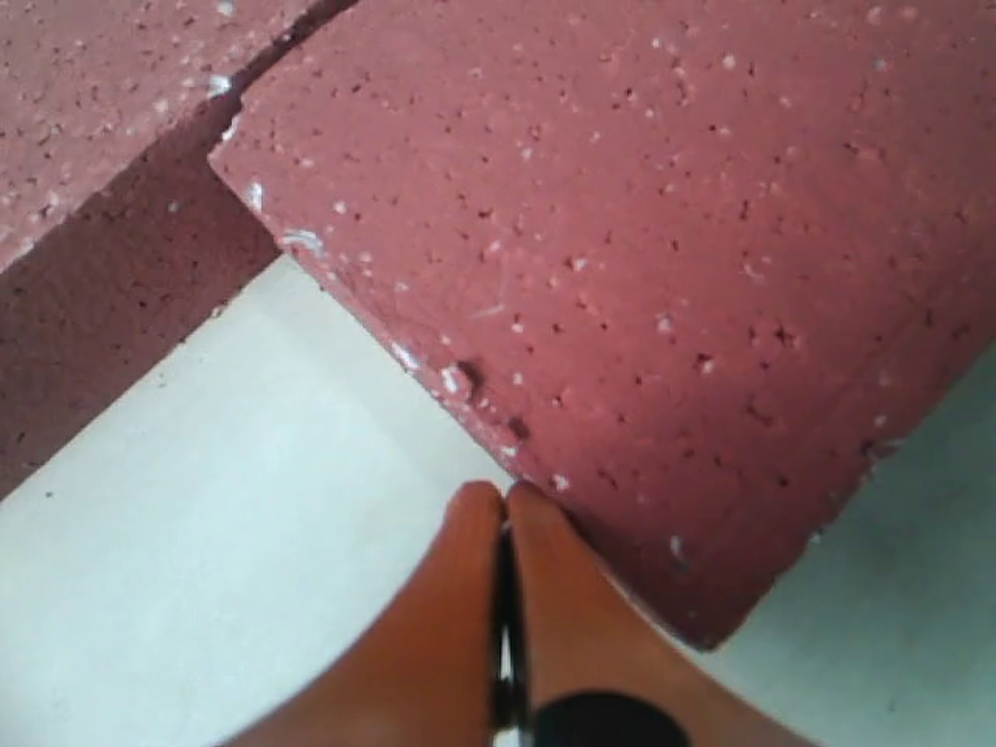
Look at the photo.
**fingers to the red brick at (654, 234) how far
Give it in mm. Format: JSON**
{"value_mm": 53}

